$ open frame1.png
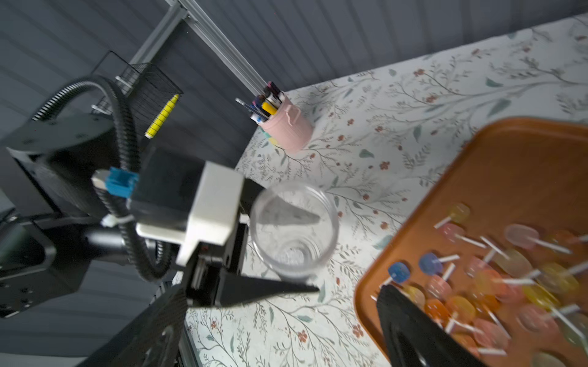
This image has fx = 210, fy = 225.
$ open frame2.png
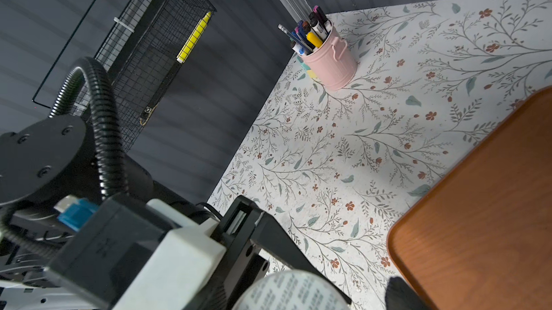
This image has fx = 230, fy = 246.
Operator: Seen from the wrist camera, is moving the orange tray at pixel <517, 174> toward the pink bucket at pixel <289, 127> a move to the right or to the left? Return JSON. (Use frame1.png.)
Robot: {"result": "left"}
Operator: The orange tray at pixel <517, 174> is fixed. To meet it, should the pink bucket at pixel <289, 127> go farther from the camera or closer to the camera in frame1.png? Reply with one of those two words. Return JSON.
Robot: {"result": "closer"}
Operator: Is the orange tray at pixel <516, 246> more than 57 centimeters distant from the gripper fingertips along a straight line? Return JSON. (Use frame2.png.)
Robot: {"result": false}
